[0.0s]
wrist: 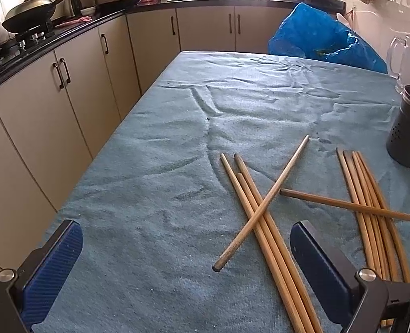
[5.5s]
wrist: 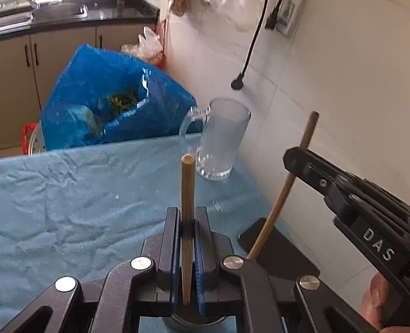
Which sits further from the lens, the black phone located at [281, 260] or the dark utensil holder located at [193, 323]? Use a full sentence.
Between the dark utensil holder located at [193, 323] and the black phone located at [281, 260], the greater distance from the camera belongs to the black phone.
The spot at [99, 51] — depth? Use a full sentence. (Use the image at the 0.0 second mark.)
The camera's distance to the spot at [99, 51] comes out to 116.2 cm.
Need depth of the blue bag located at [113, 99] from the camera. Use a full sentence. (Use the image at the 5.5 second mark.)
The blue bag located at [113, 99] is at a depth of 73.4 cm.
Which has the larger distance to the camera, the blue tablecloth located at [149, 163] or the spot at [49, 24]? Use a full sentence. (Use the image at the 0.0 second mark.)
Looking at the blue tablecloth located at [149, 163] and the spot at [49, 24], the one further back is the spot at [49, 24].
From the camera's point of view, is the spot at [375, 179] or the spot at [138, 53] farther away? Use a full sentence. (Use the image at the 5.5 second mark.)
Of the spot at [138, 53] and the spot at [375, 179], the camera is farther from the spot at [138, 53].
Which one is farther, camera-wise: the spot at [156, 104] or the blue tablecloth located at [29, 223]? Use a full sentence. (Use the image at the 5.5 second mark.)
Measured from the camera, the farther of the spot at [156, 104] and the blue tablecloth located at [29, 223] is the spot at [156, 104].
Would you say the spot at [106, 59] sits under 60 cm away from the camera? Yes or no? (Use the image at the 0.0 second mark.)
no
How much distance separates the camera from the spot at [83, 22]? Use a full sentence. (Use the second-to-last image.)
The photo places the spot at [83, 22] at a depth of 105.8 cm.
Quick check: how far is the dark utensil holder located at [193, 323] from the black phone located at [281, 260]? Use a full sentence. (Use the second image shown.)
The Euclidean distance from the dark utensil holder located at [193, 323] to the black phone located at [281, 260] measures 22.7 cm.
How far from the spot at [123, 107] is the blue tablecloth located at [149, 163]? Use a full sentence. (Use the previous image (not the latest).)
In the real scene, the blue tablecloth located at [149, 163] and the spot at [123, 107] are separated by 141.7 cm, point to point.
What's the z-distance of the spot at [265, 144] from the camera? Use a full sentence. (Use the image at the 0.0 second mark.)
Relative to the camera, the spot at [265, 144] sits at a depth of 32.6 cm.
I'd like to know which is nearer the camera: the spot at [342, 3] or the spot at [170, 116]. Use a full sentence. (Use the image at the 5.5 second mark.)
For the spot at [342, 3] versus the spot at [170, 116], closer to the camera is the spot at [342, 3].
